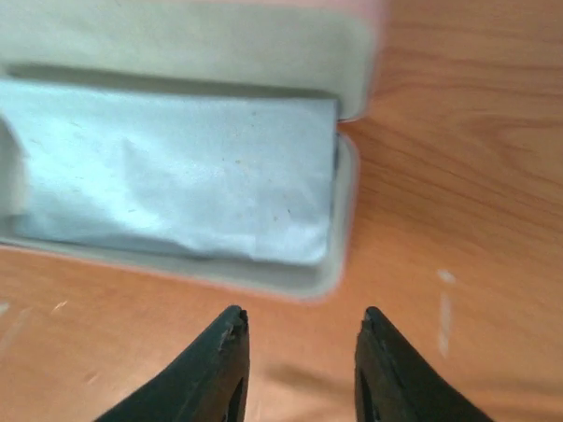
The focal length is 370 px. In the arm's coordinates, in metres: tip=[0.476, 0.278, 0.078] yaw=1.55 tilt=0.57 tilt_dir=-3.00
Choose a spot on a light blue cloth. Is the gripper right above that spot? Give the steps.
Light blue cloth: pixel (181, 175)
Spot straight below the gripper: (317, 289)
Offset right in the picture ≈ -0.057 m
Offset up in the picture ≈ 0.047 m
Picture right, in the arm's axes = (cos(yaw), sin(yaw)) = (cos(1.55), sin(1.55)) = (0.021, 1.000)
Picture up, in the arm's axes = (-sin(yaw), cos(yaw)) = (-1.000, 0.021)
Move = offset right · picture right + offset up · picture up = -0.057 · (0.021, 1.000) + 0.047 · (-1.000, 0.021) = (-0.048, -0.056) m
Target = tip + move = (0.476, 0.278) + (-0.048, -0.056) = (0.428, 0.222) m
Distance to move = √((-0.048)² + (-0.056)²) = 0.074 m
Lined up (within 0.02 m)? 0.074 ≥ 0.02, so no
